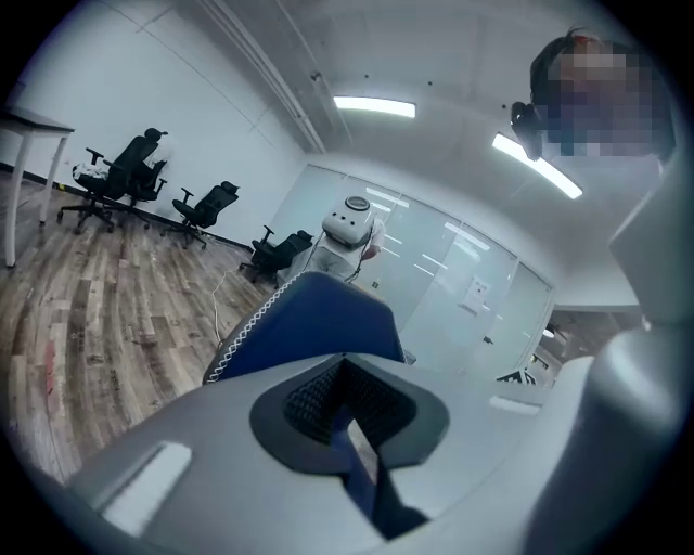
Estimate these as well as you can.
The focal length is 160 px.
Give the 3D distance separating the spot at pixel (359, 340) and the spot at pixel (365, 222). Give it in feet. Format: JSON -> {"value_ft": 2.9}
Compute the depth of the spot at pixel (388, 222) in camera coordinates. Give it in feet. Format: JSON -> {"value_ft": 8.5}
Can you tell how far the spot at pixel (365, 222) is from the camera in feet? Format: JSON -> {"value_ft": 3.5}
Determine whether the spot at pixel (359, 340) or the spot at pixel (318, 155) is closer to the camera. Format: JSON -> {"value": "spot at pixel (359, 340)"}
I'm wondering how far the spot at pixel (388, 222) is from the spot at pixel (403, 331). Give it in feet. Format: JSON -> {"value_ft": 5.7}
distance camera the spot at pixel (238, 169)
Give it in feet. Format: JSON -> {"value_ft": 7.6}
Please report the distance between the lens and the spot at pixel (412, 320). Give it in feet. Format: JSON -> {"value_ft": 7.5}
